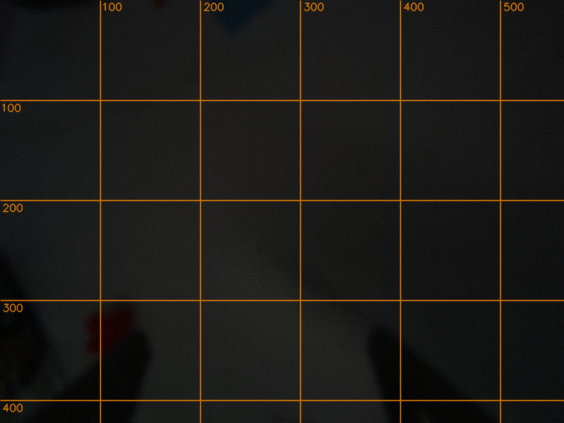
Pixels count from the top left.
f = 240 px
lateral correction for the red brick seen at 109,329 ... Left
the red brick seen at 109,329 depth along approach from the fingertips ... 0.069 m
